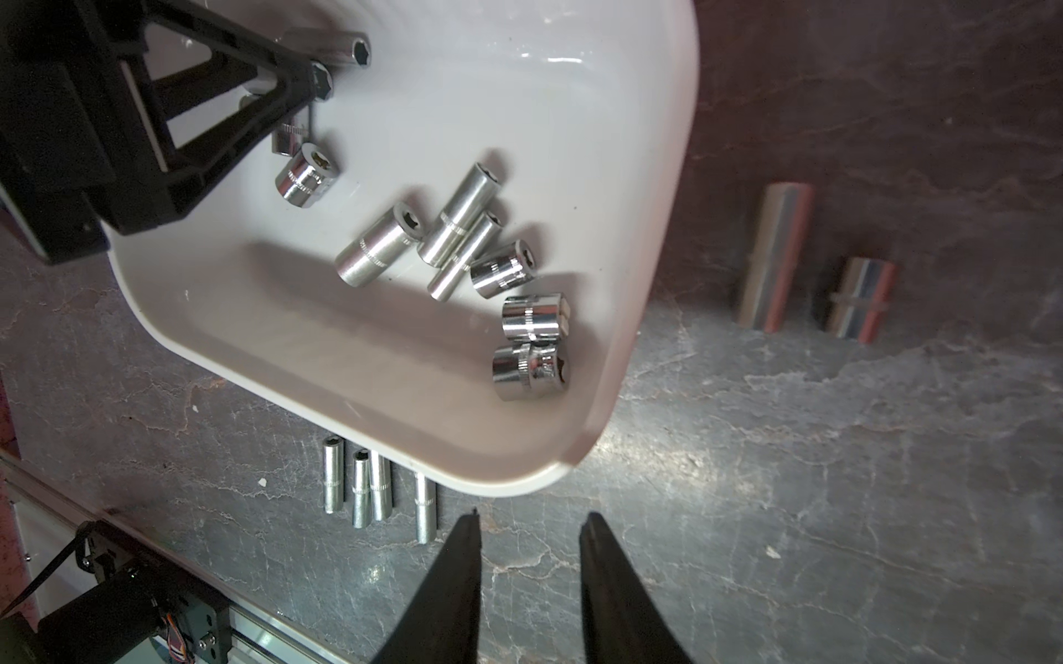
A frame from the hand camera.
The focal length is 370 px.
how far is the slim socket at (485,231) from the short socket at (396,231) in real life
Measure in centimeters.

about 4.6 centimetres

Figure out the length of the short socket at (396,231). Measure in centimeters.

about 5.3 centimetres

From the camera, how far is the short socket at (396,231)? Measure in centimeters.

about 18.4 centimetres

